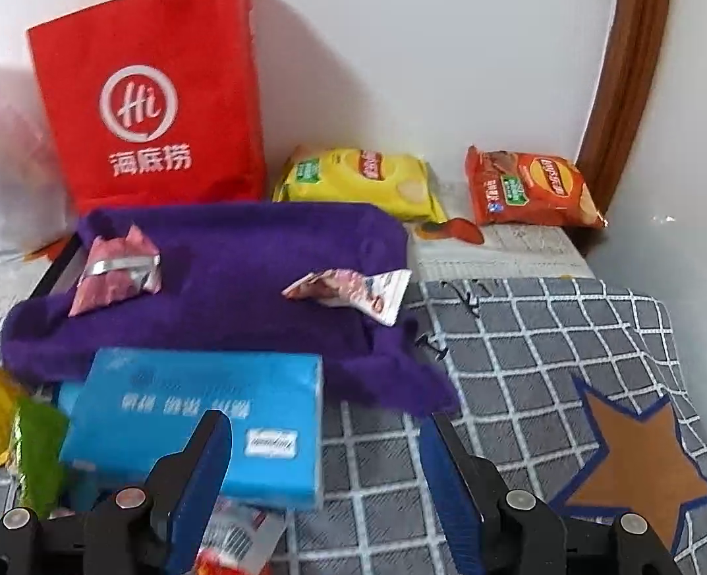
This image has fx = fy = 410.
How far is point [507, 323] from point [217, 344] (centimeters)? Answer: The direct distance between point [507, 323] and point [217, 344] works out to 24.8 centimeters.
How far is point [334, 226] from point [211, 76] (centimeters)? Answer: The direct distance between point [334, 226] and point [211, 76] works out to 19.5 centimeters.
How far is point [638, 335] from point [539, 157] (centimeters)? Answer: The direct distance between point [638, 335] and point [539, 157] works out to 27.5 centimeters.
